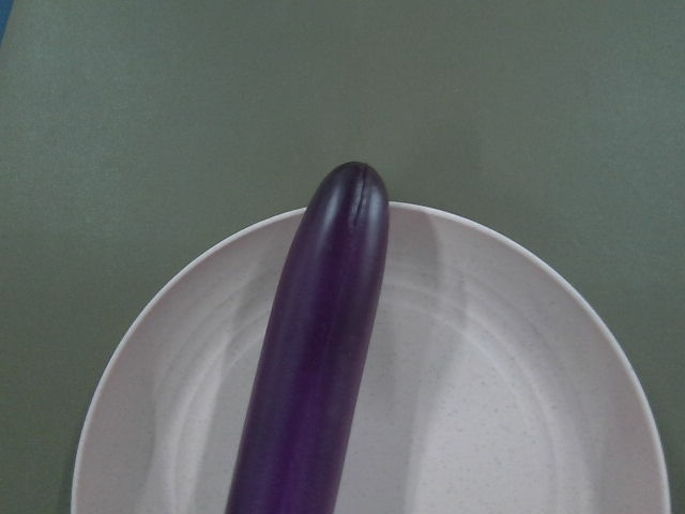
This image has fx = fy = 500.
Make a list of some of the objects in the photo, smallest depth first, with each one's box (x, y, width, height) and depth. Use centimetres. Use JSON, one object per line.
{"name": "purple eggplant", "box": [226, 163, 163, 351], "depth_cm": 17.0}
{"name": "white plate", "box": [72, 203, 597, 311], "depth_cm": 21.4}

